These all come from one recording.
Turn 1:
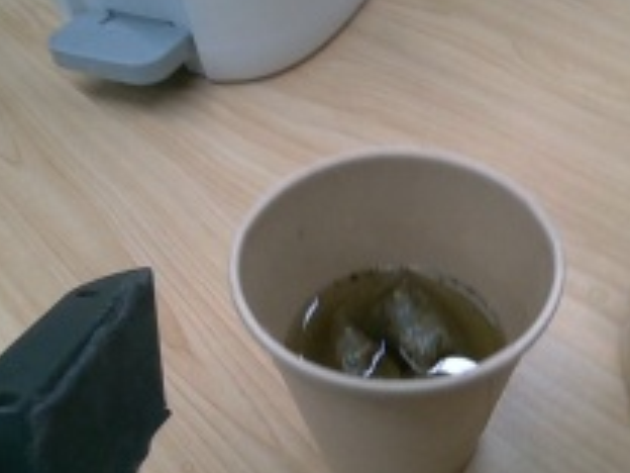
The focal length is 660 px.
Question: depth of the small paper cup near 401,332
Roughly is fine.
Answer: 183 millimetres

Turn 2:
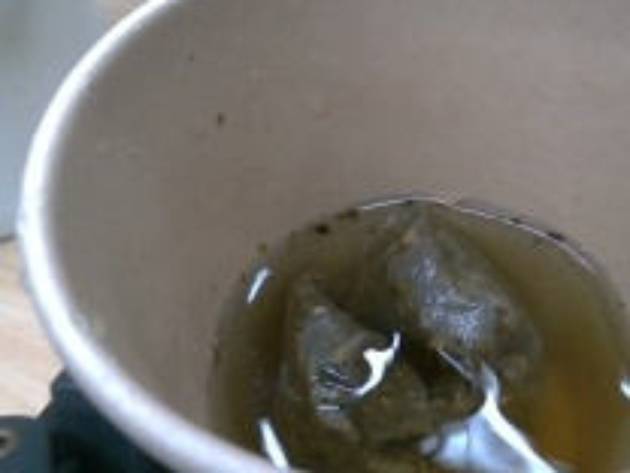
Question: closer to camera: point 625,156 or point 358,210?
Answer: Point 625,156

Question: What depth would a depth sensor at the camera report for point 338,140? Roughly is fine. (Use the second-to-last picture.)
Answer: 304 millimetres

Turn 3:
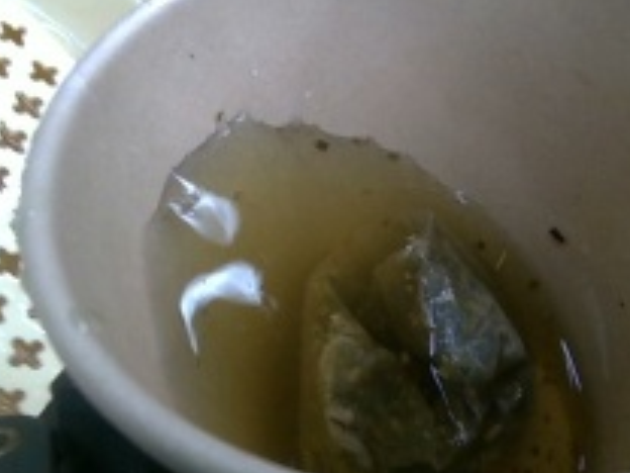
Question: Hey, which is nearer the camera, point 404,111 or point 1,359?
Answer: Point 404,111

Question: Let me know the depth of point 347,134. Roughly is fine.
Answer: 113 millimetres

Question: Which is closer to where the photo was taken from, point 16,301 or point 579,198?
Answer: Point 579,198

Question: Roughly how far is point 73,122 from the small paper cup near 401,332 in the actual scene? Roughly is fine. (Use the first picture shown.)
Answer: 224 millimetres

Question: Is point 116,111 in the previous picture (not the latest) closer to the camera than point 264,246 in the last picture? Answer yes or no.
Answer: Yes

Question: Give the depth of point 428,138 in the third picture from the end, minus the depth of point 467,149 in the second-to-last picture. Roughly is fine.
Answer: 174 millimetres

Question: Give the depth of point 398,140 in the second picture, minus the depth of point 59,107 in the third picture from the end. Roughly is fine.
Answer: -215 millimetres

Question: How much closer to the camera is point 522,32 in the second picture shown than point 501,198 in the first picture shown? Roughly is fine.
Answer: 65 millimetres

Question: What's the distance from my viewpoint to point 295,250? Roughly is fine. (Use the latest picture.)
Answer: 111 millimetres

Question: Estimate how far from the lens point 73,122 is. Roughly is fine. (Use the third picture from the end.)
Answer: 334 millimetres

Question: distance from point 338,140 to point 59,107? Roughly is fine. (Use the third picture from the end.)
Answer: 147 millimetres

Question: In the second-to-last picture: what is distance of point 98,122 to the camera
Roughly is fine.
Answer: 77 millimetres

